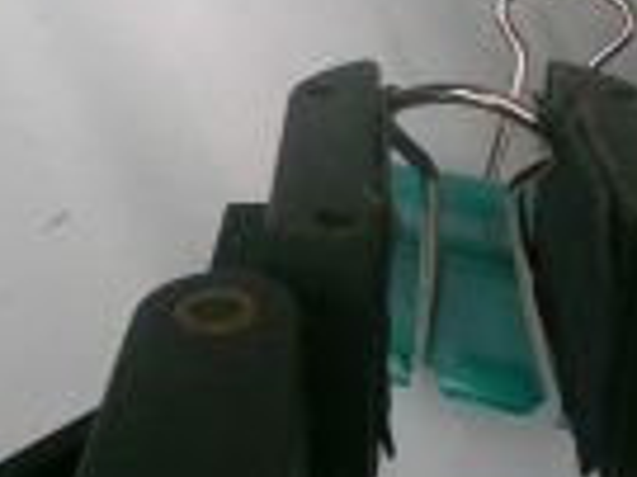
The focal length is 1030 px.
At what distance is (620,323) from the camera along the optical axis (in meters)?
0.080

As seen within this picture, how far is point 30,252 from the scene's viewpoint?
0.165 metres

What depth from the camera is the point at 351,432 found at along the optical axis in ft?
0.269

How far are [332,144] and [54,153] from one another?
0.085 metres

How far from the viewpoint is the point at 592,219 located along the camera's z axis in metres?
0.087

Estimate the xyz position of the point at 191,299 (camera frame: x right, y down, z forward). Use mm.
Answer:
(-9, 4, 76)

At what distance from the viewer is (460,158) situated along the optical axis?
0.156 m

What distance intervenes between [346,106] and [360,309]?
2.8 centimetres

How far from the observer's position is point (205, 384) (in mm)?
67

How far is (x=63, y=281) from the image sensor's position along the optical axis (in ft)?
0.540

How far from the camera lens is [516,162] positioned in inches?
6.04

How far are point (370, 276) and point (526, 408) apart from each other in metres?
0.030

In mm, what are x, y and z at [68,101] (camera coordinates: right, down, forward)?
(-40, -22, 166)

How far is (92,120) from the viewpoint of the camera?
0.541ft

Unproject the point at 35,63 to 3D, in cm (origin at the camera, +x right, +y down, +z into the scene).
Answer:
(-4.5, -2.9, 16.7)
